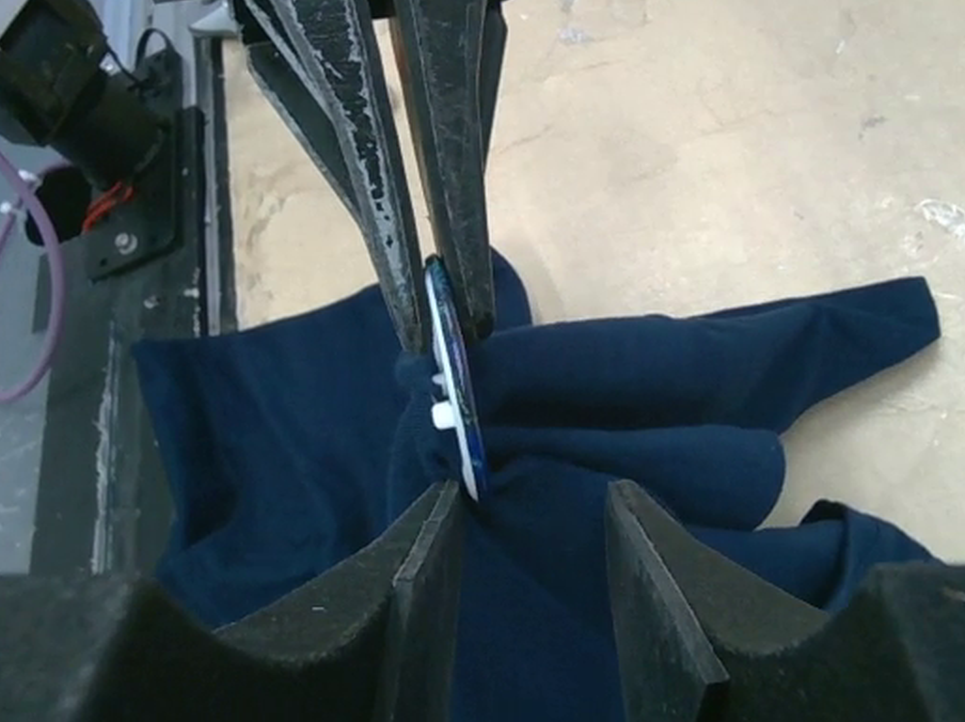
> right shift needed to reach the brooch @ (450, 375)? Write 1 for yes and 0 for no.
0
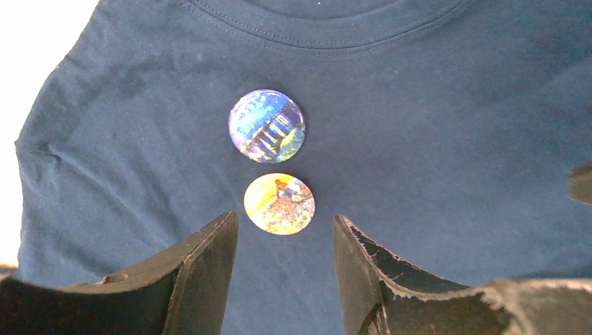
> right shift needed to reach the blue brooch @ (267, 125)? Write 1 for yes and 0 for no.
0
